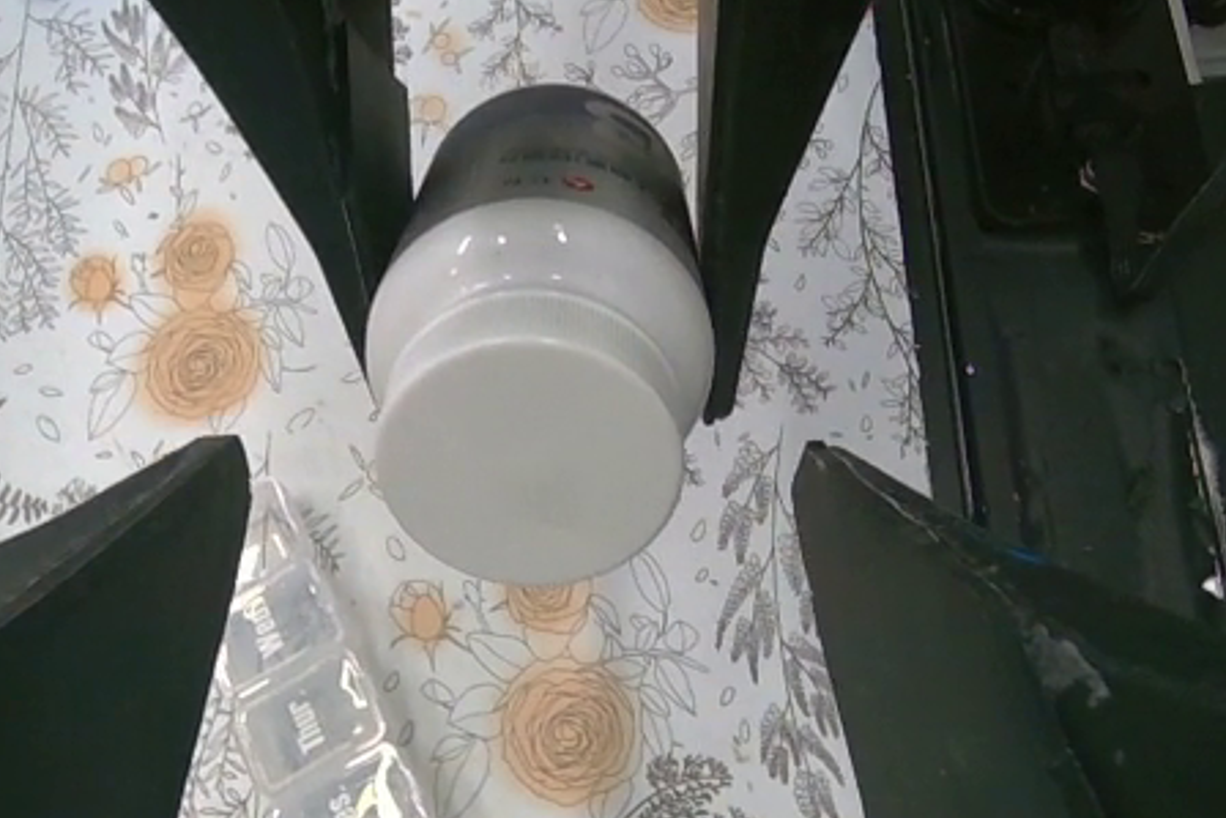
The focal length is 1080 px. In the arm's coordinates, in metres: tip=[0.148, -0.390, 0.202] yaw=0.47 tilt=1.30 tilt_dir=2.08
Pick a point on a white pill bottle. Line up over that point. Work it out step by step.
White pill bottle: pixel (537, 340)
Spot straight below the gripper: (521, 467)
Error right in the image ≈ 0.006 m
Error up in the image ≈ 0.006 m
Image right, in the arm's axes = (cos(yaw), sin(yaw)) = (cos(0.47), sin(0.47)) = (0.892, 0.453)
Image up, in the arm's axes = (-sin(yaw), cos(yaw)) = (-0.453, 0.892)
Move = error right · image right + error up · image up = 0.006 · (0.892, 0.453) + 0.006 · (-0.453, 0.892) = (0.003, 0.008) m
New position = tip + move = (0.148, -0.390) + (0.003, 0.008) = (0.151, -0.382) m
Distance to move = √(0.003² + 0.008²) = 0.009 m
Lined up to begin with (within 0.02 m)? 0.009 < 0.02, so yes
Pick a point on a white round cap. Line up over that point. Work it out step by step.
White round cap: pixel (532, 466)
Spot straight below the gripper: (521, 467)
Error right in the image ≈ 0.004 m
Error up in the image ≈ -0.005 m
Image right, in the arm's axes = (cos(yaw), sin(yaw)) = (cos(0.47), sin(0.47)) = (0.892, 0.453)
Image up, in the arm's axes = (-sin(yaw), cos(yaw)) = (-0.453, 0.892)
Move = error right · image right + error up · image up = 0.004 · (0.892, 0.453) + (-0.005) · (-0.453, 0.892) = (0.006, -0.003) m
New position = tip + move = (0.148, -0.390) + (0.006, -0.003) = (0.154, -0.393) m
Distance to move = √(0.006² + (-0.003)²) = 0.007 m
Lined up to begin with (within 0.02 m)? 0.007 < 0.02, so yes
